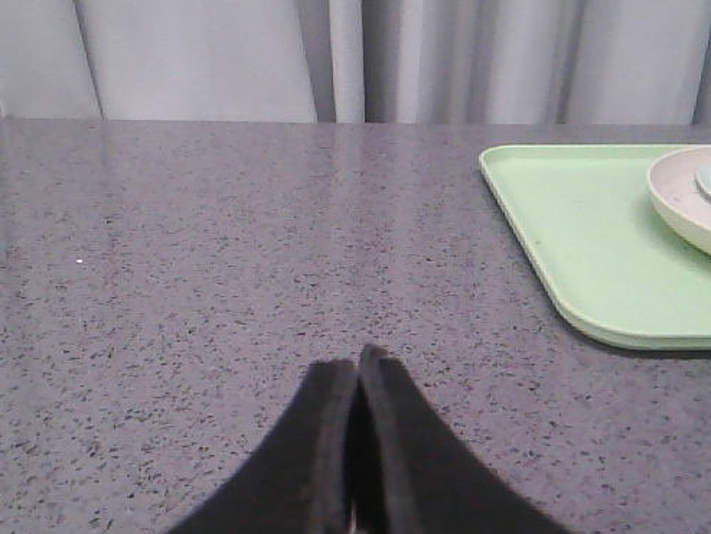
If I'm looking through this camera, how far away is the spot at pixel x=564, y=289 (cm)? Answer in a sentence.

Seen from the camera, the spot at pixel x=564, y=289 lies at a depth of 37.8 centimeters.

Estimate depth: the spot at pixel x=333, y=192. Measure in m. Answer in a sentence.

The distance between the lens and the spot at pixel x=333, y=192 is 0.501 meters.

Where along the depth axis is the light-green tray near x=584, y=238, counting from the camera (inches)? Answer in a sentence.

Along the camera's viewing axis, the light-green tray near x=584, y=238 is 17.1 inches out.

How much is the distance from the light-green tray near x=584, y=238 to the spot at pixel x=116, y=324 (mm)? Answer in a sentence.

The light-green tray near x=584, y=238 and the spot at pixel x=116, y=324 sit about 275 millimeters from each other.

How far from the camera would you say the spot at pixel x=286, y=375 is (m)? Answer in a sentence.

The z-distance from the camera to the spot at pixel x=286, y=375 is 0.312 meters.

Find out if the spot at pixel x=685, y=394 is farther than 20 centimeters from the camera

yep

